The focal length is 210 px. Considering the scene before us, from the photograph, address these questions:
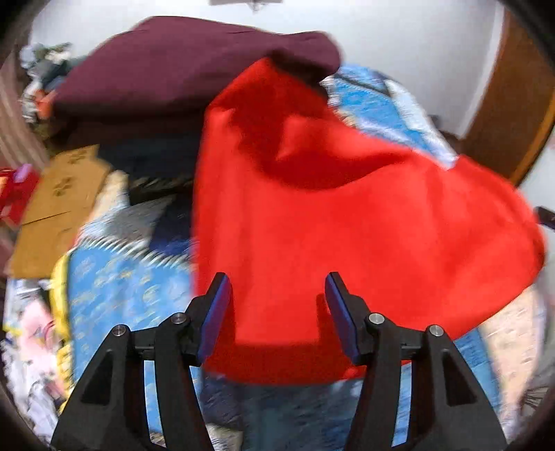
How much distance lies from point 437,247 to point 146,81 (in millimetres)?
285

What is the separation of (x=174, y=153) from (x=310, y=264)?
14.5 cm

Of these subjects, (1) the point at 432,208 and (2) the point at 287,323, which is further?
(1) the point at 432,208

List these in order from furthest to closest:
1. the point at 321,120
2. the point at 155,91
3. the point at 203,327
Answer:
the point at 321,120
the point at 155,91
the point at 203,327

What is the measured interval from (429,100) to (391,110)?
139.4cm

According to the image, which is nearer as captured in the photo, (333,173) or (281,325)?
(281,325)

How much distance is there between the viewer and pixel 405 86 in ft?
3.644

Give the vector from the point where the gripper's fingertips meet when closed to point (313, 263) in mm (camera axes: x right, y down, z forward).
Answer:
(28, -5, 31)

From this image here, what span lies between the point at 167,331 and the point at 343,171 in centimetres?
19.4

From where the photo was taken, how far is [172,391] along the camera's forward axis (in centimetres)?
4.2

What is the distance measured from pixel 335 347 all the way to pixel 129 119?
0.217 metres

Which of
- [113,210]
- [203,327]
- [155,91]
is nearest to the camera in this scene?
[203,327]

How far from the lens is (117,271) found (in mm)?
168

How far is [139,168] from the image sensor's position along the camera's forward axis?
162 millimetres

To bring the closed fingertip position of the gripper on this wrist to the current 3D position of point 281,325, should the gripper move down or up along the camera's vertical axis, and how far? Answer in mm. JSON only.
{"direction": "down", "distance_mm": 36}

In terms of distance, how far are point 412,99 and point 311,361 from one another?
74.0 cm

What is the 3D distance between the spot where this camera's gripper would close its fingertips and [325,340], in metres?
0.059

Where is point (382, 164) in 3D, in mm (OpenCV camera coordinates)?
(119, -69, 215)

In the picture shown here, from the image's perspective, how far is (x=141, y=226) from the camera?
0.205 meters

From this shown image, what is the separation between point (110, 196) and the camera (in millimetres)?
256

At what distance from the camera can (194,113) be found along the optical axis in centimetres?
13.0

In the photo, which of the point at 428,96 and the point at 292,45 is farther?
the point at 428,96

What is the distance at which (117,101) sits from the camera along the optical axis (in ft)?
0.286

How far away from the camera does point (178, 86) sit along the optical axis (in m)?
0.104

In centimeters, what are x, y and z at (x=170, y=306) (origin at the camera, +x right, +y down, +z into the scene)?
(-9.8, 7.5, 16.7)

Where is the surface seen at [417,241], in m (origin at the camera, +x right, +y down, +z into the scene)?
(0.137, 0.017, 0.176)

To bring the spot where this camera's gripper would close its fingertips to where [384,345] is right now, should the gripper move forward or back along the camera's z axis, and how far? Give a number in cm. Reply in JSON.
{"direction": "back", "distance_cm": 7.1}
